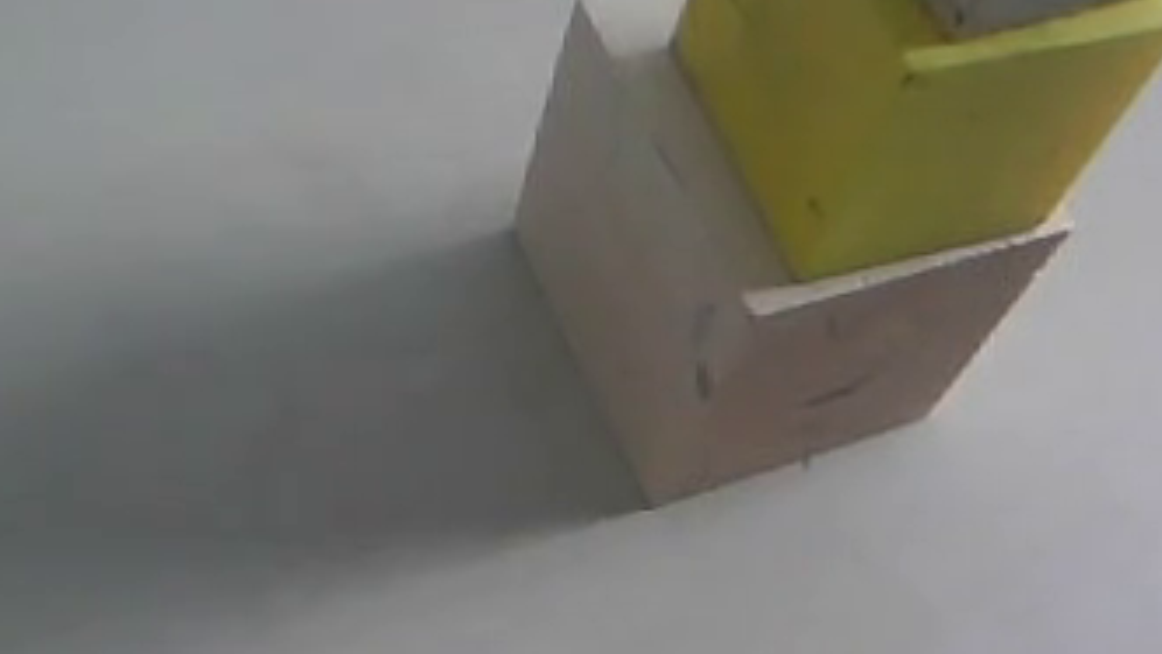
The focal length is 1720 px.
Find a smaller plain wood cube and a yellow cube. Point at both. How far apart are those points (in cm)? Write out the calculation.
Smaller plain wood cube: pixel (729, 372), depth ~ 34.1 cm
Yellow cube: pixel (887, 138), depth ~ 29.3 cm
Difference in the image plane ~ 4.6 cm
Depth difference = 34.1 - 29.3 = 4.8 cm
Straight-line distance = sqrt(difference in the image plane**2 + depth difference**2) = sqrt(4.6**2 + 4.8**2) = 6.6 cm
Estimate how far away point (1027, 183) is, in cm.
33.1
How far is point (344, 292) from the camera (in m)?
0.39
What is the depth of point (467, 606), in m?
0.36
